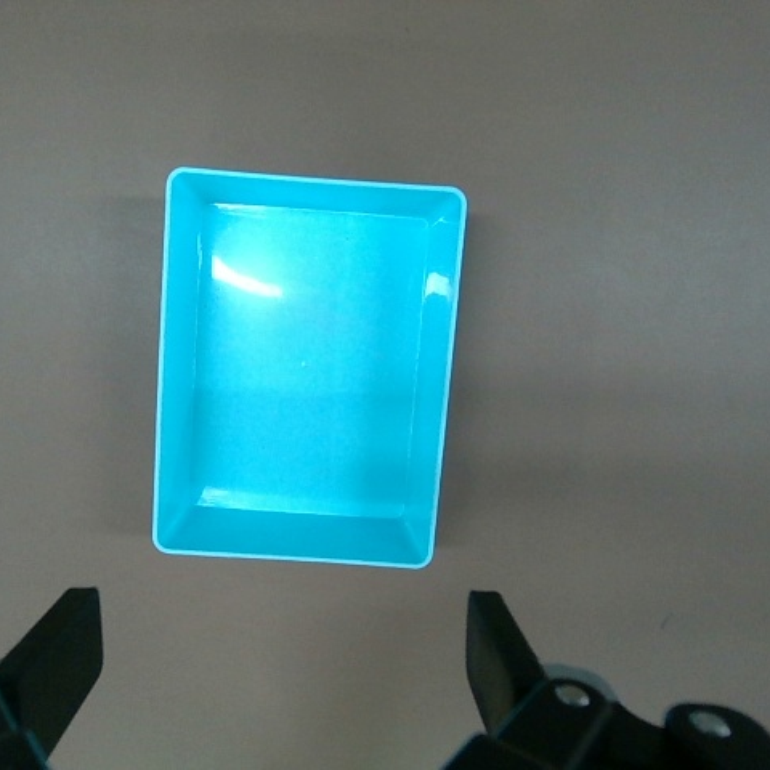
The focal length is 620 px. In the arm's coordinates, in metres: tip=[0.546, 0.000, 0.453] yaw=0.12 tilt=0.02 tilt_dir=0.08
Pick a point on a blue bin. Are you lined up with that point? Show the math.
Blue bin: pixel (175, 368)
Where the gripper would land: (304, 413)
Gap right in the image ≈ -0.112 m
Gap up in the image ≈ 0.052 m
Image right, in the arm's axes = (cos(yaw), sin(yaw)) = (cos(0.12), sin(0.12)) = (0.993, 0.120)
Image up, in the arm's axes = (-sin(yaw), cos(yaw)) = (-0.120, 0.993)
Move = gap right × image right + gap up × image up = -0.112 × (0.993, 0.120) + 0.052 × (-0.120, 0.993) = (-0.117, 0.038) m
New position = tip + move = (0.546, 0.000) + (-0.117, 0.038) = (0.429, 0.038) m
Distance to move = √((-0.117)² + 0.038²) = 0.123 m
Lined up (within 0.02 m)? 0.123 ≥ 0.02, so no
